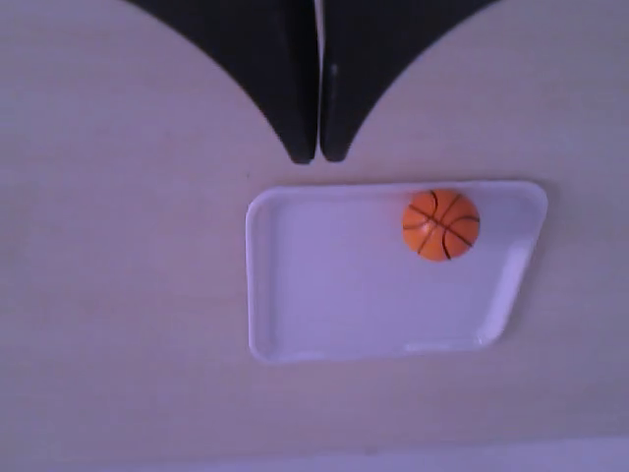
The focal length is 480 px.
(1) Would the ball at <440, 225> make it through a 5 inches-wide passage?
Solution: yes
